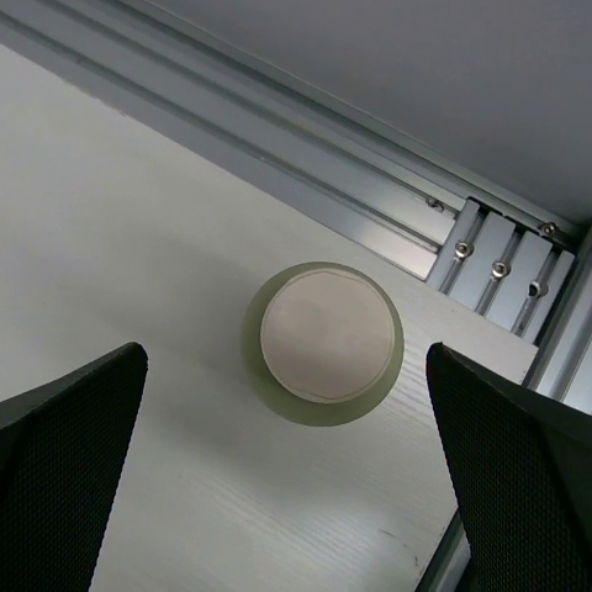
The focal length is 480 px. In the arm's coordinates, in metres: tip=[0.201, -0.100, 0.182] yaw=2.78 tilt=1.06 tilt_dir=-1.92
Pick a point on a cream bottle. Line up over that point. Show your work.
Cream bottle: pixel (324, 342)
Spot straight below the gripper: (288, 358)
Error right in the image: about 0.012 m
Error up in the image: about 0.006 m
Image right, in the arm's axes = (cos(yaw), sin(yaw)) = (cos(2.78), sin(2.78)) = (-0.935, 0.354)
Image up, in the arm's axes = (-sin(yaw), cos(yaw)) = (-0.354, -0.935)
Move = error right * image right + error up * image up = 0.012 * (-0.935, 0.354) + 0.006 * (-0.354, -0.935) = (-0.013, -0.001) m
New position = tip + move = (0.201, -0.100) + (-0.013, -0.001) = (0.188, -0.101) m
Length of the move = sqrt((-0.013)^2 + (-0.001)^2) = 0.013 m
Lined up before the move (within 0.02 m)? 0.013 < 0.02, so yes
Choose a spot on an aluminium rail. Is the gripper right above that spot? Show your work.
Aluminium rail: pixel (297, 136)
Spot straight below the gripper: (288, 358)
Error right in the image: about 0.001 m
Error up in the image: about 0.176 m
Image right, in the arm's axes = (cos(yaw), sin(yaw)) = (cos(2.78), sin(2.78)) = (-0.935, 0.354)
Image up, in the arm's axes = (-sin(yaw), cos(yaw)) = (-0.354, -0.935)
Move = error right * image right + error up * image up = 0.001 * (-0.935, 0.354) + 0.176 * (-0.354, -0.935) = (-0.063, -0.164) m
New position = tip + move = (0.201, -0.100) + (-0.063, -0.164) = (0.138, -0.264) m
Length of the move = sqrt((-0.063)^2 + (-0.164)^2) = 0.176 m
Lined up (within 0.02 m)? 0.176 >= 0.02, so no
